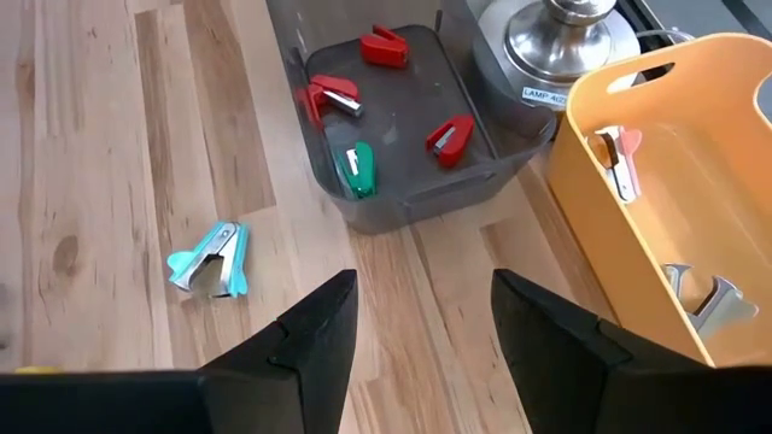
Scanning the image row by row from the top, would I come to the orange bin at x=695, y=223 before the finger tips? Yes
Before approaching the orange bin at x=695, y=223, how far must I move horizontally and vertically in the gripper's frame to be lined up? Right 20.3cm and down 4.4cm
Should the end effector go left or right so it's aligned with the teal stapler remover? Left
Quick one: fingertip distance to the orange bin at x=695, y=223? 26.2cm
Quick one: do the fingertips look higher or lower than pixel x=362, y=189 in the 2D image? Lower
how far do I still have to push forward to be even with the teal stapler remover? 14.6cm
